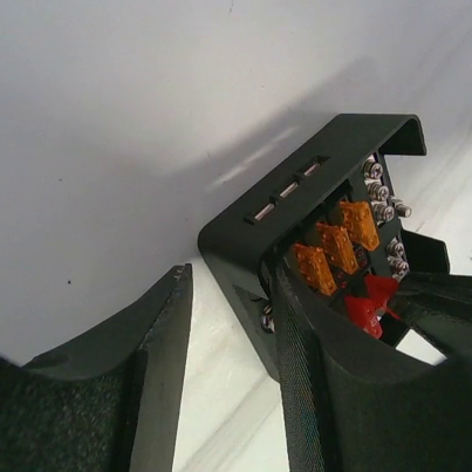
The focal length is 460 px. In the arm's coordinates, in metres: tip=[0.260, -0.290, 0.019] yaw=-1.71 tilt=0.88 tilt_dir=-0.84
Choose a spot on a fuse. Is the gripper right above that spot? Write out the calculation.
Fuse: pixel (310, 257)
Where the gripper would land: (212, 269)
Offset right in the image ≈ 0.021 m
Offset up in the image ≈ 0.006 m
Image right, in the arm's axes = (cos(yaw), sin(yaw)) = (cos(-1.71), sin(-1.71)) = (-0.139, -0.990)
Image up, in the arm's axes = (-sin(yaw), cos(yaw)) = (0.990, -0.139)
Move = offset right * image right + offset up * image up = 0.021 * (-0.139, -0.990) + 0.006 * (0.990, -0.139) = (0.003, -0.022) m
Goal = tip + move = (0.260, -0.290) + (0.003, -0.022) = (0.263, -0.312) m
Length of the move = sqrt(0.003^2 + (-0.022)^2) = 0.022 m
Lined up (within 0.02 m)? 0.022 >= 0.02, so no
